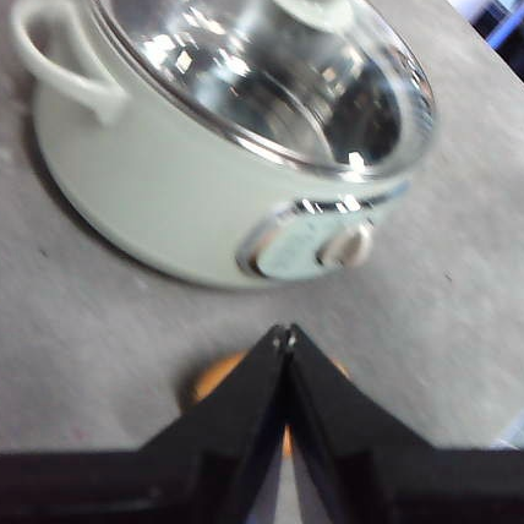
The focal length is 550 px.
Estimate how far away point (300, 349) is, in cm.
11.5
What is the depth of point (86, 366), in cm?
30.5
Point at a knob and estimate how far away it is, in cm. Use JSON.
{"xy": [347, 249], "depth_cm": 33.8}
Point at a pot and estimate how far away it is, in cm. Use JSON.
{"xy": [165, 108], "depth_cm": 26.0}
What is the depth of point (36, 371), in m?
0.29
